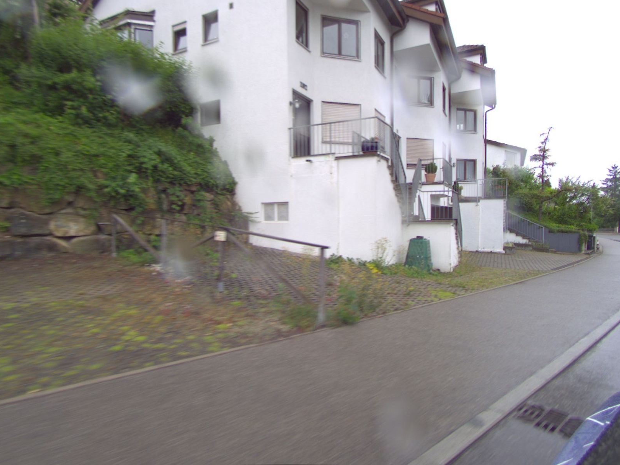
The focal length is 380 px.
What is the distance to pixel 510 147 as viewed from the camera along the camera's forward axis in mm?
35347

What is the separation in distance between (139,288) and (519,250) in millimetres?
19888

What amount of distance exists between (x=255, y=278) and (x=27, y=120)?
642 cm

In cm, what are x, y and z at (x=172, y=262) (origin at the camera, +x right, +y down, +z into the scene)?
(-309, 64, 848)

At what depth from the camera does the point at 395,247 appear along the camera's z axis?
11941mm

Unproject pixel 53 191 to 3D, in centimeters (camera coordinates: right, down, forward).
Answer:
(-546, -85, 791)

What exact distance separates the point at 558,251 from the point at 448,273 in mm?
14035

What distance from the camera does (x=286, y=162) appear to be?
11317 millimetres

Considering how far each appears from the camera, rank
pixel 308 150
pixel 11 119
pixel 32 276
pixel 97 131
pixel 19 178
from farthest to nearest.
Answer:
pixel 308 150 > pixel 97 131 > pixel 11 119 > pixel 19 178 > pixel 32 276

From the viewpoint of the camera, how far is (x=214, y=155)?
1227 cm

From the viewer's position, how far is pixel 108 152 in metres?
8.88

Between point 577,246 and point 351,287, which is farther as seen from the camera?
point 577,246

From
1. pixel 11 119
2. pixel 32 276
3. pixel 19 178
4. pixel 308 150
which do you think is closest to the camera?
pixel 32 276

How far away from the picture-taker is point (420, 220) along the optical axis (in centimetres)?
1270

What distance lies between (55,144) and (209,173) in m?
3.85

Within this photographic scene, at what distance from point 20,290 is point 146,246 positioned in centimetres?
330

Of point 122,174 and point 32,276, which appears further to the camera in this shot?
point 122,174

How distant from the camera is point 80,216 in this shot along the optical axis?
8.35m

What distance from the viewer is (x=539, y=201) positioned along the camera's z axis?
85.9 feet

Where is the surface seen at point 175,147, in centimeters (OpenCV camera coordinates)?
(-400, -245, 1123)

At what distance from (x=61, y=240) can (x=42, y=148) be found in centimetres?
196

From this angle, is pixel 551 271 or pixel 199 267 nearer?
pixel 199 267

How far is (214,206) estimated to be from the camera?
11.2 meters
